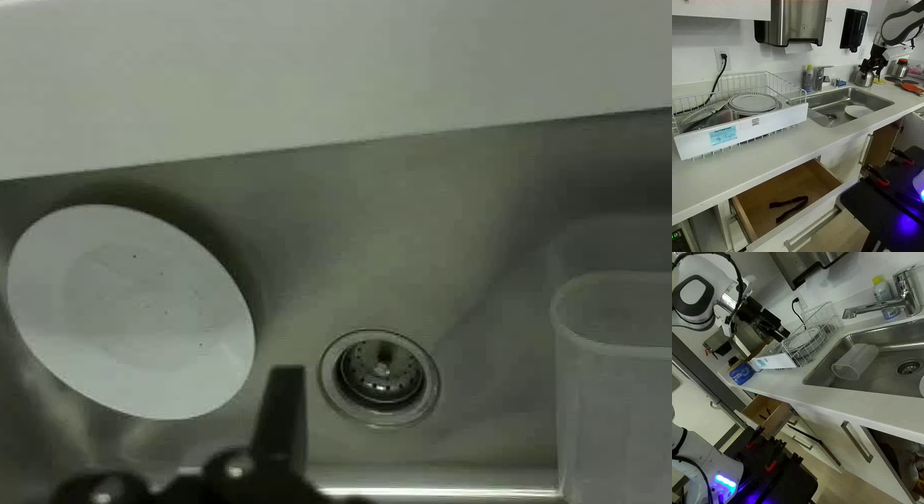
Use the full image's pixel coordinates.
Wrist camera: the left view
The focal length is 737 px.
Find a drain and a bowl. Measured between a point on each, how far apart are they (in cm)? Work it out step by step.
Drain: at (380, 373), depth ≈ 69.1 cm
Bowl: at (132, 313), depth ≈ 68.8 cm
Difference in the image plane ≈ 23.7 cm
Depth difference = 69.1 - 68.8 = 0.3 cm
Straight-line distance = √(difference in the image plane² + depth difference²) = √(23.7² + 0.3²) = 23.7 cm
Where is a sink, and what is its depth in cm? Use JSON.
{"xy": [397, 227], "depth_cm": 59.3}
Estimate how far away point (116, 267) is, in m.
0.657
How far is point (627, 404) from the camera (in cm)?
56.7
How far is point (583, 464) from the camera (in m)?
0.622
